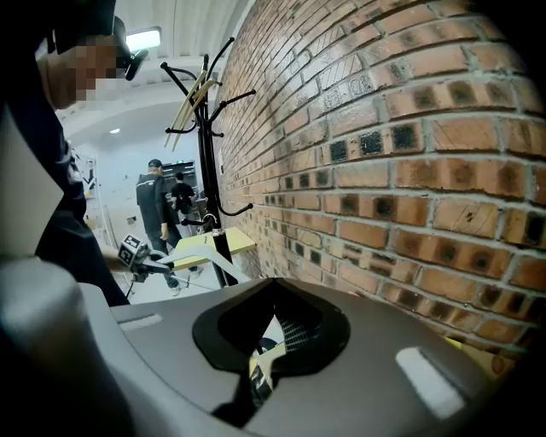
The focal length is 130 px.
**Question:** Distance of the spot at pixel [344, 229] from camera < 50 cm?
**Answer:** yes

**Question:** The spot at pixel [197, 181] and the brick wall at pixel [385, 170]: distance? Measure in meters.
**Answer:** 6.641

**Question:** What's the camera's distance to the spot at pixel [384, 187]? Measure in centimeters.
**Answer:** 19.1

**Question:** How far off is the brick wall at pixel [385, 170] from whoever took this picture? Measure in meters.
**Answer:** 0.181

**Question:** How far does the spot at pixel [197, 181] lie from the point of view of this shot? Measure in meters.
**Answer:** 5.391

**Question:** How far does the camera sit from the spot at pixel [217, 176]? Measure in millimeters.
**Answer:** 1961

